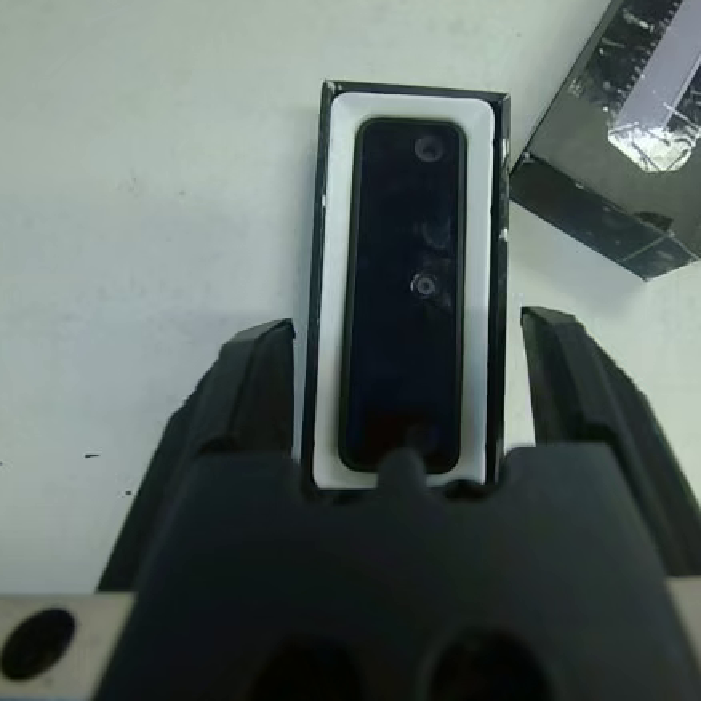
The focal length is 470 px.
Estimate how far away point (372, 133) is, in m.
0.122
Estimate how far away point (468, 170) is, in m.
0.123
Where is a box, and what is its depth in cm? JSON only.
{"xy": [324, 280], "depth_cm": 11.8}
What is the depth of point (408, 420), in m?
0.116
